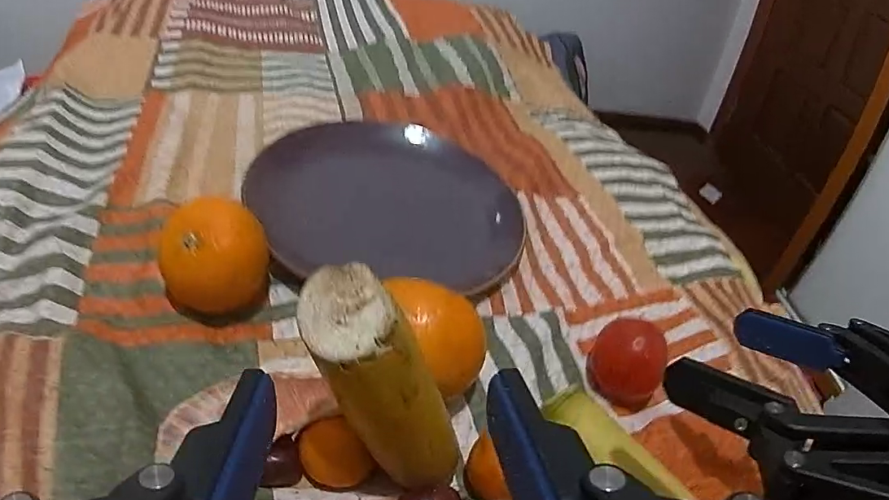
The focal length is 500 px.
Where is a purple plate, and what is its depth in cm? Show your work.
Location: (392, 197)
Edges: (243, 189), (521, 217)
Apparent size = √((521 - 243)² + (217 - 189)²) = 279 px
Actual size ≈ 19.5 cm
Depth = focal length · actual size / apparent size = 500 · 19.5 / 279 = 34.9 cm
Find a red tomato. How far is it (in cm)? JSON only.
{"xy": [628, 355], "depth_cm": 25.5}
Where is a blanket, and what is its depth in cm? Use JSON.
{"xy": [8, 344], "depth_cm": 21.1}
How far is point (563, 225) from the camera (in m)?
0.379
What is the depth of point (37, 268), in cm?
25.6
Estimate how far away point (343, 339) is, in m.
0.149
